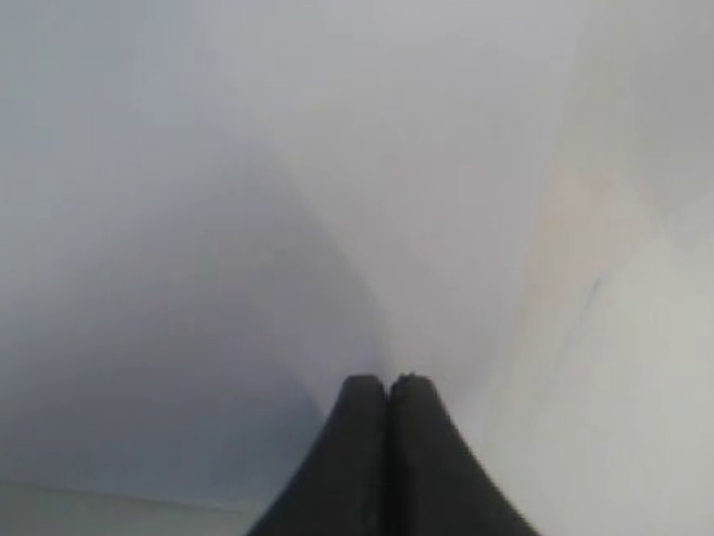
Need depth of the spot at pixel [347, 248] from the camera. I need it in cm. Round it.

Looks like 12 centimetres.

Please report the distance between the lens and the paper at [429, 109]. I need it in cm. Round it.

13 centimetres.

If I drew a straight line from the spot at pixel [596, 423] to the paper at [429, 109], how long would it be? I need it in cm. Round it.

About 8 centimetres apart.

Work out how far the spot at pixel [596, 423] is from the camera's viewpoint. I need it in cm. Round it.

Approximately 17 centimetres.

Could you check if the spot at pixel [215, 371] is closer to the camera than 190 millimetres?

yes

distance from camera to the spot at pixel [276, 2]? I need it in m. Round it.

Estimated at 0.11 metres.

